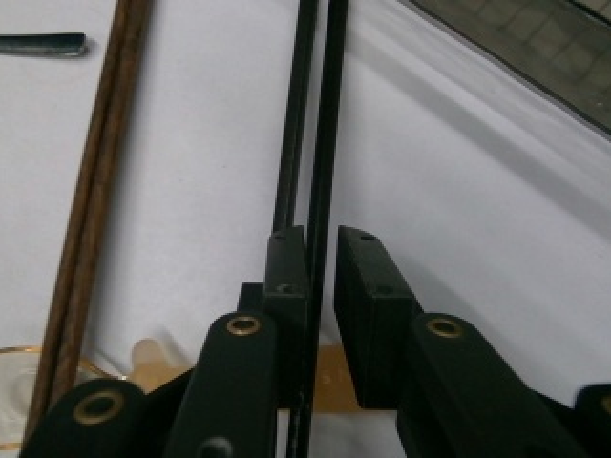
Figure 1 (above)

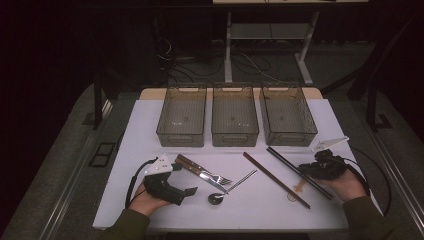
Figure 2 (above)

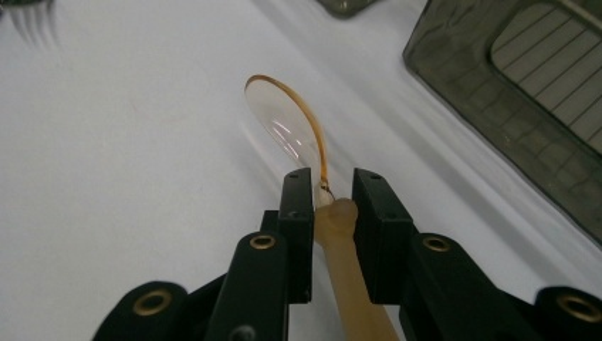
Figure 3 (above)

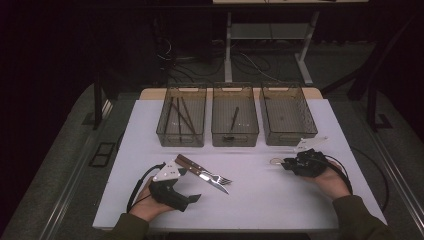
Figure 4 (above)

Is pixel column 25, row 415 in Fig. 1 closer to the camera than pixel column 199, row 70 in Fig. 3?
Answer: yes
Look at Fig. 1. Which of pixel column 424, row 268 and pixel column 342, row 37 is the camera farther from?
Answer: pixel column 342, row 37
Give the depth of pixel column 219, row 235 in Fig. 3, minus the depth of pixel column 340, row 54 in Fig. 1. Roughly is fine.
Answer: -25 millimeters
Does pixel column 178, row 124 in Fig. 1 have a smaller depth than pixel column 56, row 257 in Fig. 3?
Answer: no
